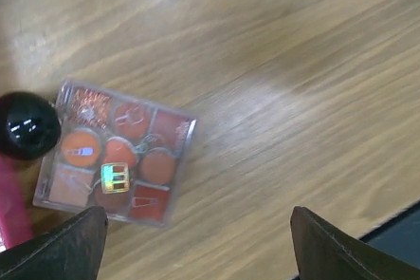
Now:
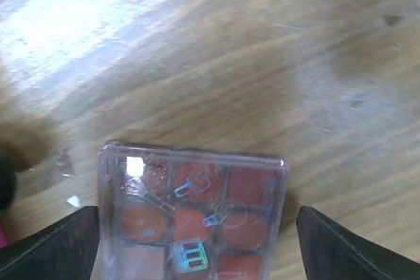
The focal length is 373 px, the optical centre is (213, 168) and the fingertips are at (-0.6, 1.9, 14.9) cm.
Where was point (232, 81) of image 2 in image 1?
[175, 53]
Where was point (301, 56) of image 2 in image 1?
[224, 36]
